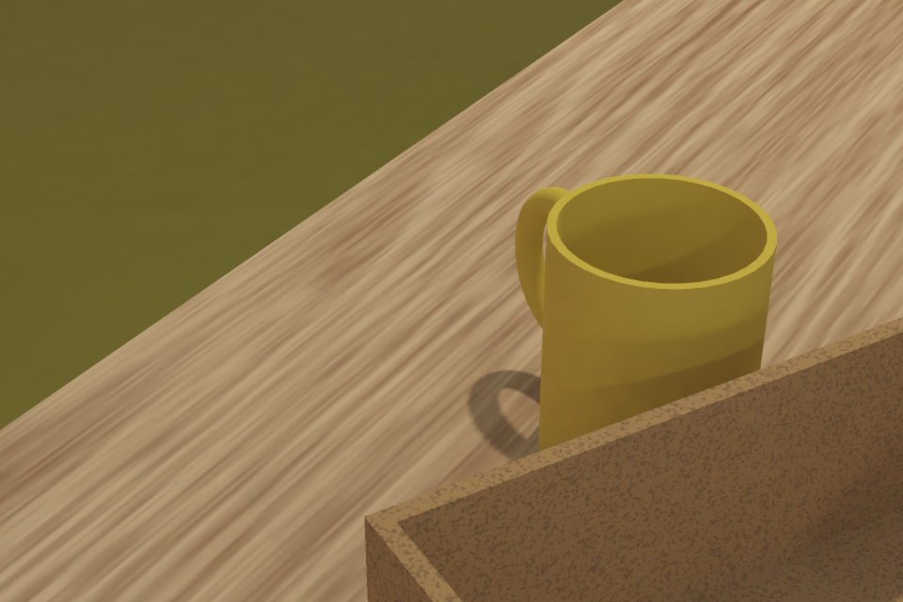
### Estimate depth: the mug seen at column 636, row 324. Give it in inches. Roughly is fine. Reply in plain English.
In camera coordinates, the mug seen at column 636, row 324 has a depth of 18 inches.

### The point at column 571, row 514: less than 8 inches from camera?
Nope

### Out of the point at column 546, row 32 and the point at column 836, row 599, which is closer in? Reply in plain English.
Of the point at column 546, row 32 and the point at column 836, row 599, the one in front from the camera's view is the point at column 836, row 599.

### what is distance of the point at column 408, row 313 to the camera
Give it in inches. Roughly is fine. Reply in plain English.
Seen from the camera, the point at column 408, row 313 lies at a depth of 23 inches.

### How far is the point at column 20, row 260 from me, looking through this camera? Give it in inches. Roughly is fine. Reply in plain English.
The point at column 20, row 260 sits 73 inches from the camera.

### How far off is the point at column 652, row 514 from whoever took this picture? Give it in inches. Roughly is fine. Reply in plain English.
As far as I can tell, the point at column 652, row 514 is 17 inches from the camera.

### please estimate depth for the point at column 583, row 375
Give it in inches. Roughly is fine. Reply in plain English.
The point at column 583, row 375 appears at a camera distance of 19 inches.

